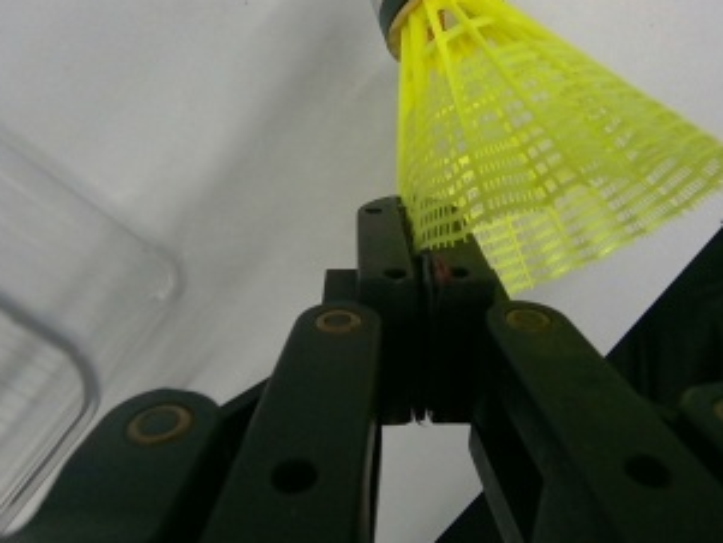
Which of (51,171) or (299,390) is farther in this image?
(51,171)

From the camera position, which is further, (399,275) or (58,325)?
(58,325)

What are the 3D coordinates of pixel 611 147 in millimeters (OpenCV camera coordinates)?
(41, -21, 85)

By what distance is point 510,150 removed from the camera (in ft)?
0.292

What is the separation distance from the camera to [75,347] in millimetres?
158

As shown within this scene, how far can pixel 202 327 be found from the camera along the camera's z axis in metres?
0.163

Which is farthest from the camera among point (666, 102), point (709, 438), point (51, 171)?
point (666, 102)

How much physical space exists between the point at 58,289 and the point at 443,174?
0.121m

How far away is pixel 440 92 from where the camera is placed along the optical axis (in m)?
0.099

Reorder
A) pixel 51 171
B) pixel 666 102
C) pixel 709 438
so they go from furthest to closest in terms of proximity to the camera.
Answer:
1. pixel 666 102
2. pixel 51 171
3. pixel 709 438

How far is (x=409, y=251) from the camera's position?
9.9 cm

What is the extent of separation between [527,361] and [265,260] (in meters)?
0.106

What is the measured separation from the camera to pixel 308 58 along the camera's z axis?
0.490 feet

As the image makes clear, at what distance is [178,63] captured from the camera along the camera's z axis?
0.145 meters

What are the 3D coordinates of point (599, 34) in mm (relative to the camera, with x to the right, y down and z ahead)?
(75, -74, 160)

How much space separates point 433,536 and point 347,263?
111 millimetres

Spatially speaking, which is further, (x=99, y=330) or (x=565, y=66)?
(x=99, y=330)

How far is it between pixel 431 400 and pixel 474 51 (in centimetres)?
6.6

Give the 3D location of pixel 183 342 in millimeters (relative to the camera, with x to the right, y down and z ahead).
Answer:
(-55, 22, 163)

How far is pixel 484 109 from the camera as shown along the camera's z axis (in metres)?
0.092

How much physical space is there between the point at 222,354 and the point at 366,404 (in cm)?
11.3

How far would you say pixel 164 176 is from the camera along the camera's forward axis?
0.495ft
